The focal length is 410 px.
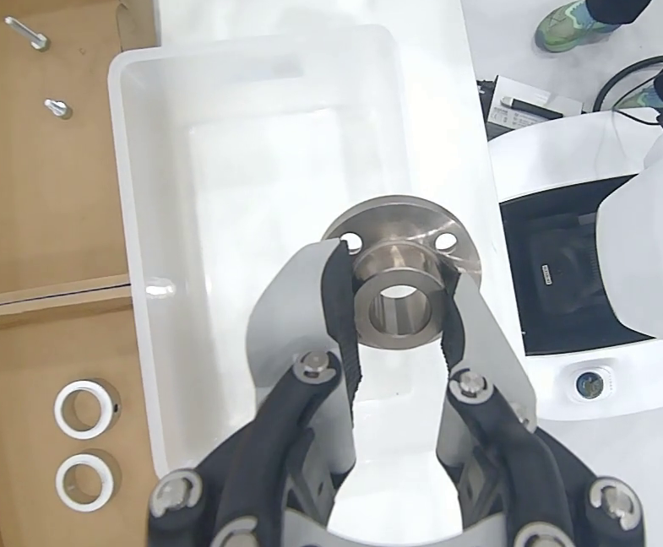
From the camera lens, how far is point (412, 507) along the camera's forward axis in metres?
0.35

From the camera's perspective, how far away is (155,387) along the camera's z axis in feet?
0.91

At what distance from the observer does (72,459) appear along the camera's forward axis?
1.177ft

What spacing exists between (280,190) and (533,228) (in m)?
0.60

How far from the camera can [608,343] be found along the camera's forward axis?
2.126 feet

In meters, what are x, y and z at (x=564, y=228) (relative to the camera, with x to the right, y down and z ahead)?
(0.471, -0.093, 0.763)

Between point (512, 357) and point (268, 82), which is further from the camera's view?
point (268, 82)

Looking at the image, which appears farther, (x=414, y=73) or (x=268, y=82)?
(x=414, y=73)

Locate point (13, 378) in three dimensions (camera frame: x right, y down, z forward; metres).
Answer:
(-0.279, 0.092, 0.381)

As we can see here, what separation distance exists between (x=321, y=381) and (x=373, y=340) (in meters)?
0.05

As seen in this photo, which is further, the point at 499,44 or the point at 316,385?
the point at 499,44

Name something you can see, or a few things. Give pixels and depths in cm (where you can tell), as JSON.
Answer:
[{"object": "metal flange", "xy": [399, 217], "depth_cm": 12.6}, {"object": "clear bin", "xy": [256, 44]}]

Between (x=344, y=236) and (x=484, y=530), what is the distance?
89mm

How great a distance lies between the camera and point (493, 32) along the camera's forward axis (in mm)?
1075

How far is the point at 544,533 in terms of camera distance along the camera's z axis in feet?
0.18

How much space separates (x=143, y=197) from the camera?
11.66 inches

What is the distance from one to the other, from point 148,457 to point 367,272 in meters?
0.34

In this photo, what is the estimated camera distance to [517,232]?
0.78 m
